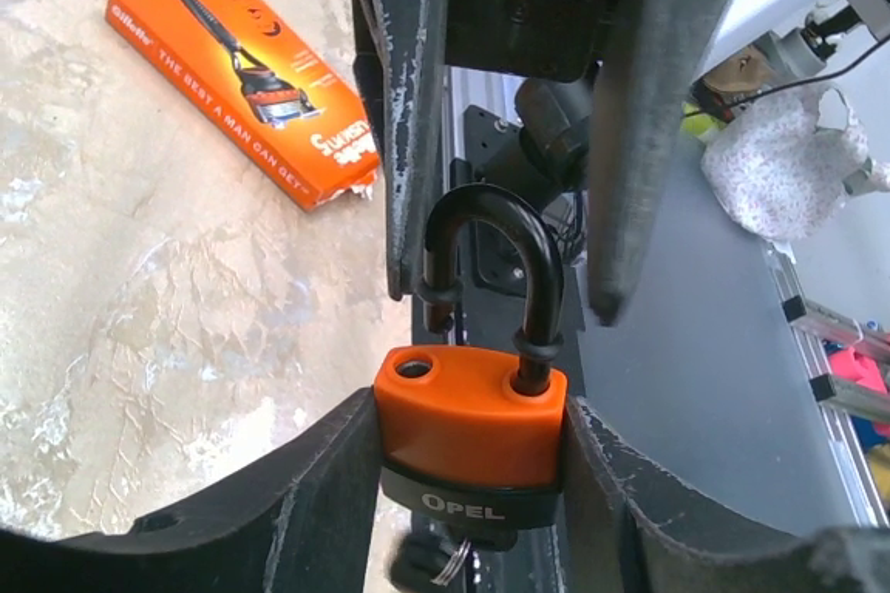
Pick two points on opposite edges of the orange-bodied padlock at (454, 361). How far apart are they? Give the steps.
Actual size ≈ 3.7 cm
Edge pixels: (385, 361), (550, 361)
Size in pixels = 550 - 385 = 165 px
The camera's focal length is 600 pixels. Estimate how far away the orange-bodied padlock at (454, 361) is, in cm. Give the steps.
Distance from the camera = focal length * actual size / size in pixels = 600 * 3.7 / 165 = 13.5 cm
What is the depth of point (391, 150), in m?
0.106
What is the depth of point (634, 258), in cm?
10.9
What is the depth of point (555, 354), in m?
0.124
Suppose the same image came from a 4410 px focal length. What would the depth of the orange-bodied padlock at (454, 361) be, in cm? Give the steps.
Distance from the camera = focal length * actual size / size in pixels = 4410 * 3.7 / 165 = 98.9 cm
